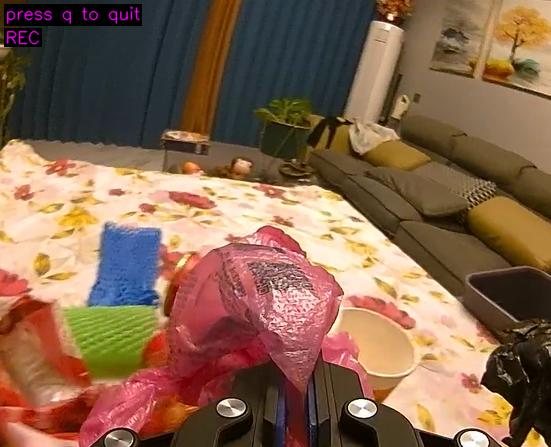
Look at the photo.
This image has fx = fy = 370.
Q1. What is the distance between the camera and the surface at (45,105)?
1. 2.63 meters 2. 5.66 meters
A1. 1

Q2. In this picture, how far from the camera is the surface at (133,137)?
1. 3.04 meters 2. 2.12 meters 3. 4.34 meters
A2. 1

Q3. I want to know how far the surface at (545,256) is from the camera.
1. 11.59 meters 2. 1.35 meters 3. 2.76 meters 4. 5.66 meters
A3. 2

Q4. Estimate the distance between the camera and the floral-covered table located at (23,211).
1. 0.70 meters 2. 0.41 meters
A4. 2

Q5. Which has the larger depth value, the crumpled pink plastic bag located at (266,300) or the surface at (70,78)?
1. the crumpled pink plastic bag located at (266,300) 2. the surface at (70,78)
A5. 2

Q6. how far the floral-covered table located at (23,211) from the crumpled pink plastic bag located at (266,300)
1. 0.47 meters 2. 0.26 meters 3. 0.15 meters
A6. 1

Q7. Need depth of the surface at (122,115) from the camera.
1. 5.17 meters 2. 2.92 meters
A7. 2

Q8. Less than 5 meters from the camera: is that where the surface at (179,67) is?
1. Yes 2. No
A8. 1

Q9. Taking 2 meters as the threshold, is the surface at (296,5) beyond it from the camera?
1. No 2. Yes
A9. 2

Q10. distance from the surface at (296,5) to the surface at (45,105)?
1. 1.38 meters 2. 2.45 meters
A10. 2

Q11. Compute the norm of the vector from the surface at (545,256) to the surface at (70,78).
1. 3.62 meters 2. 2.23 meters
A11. 1

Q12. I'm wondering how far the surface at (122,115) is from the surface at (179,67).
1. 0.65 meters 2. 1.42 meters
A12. 1

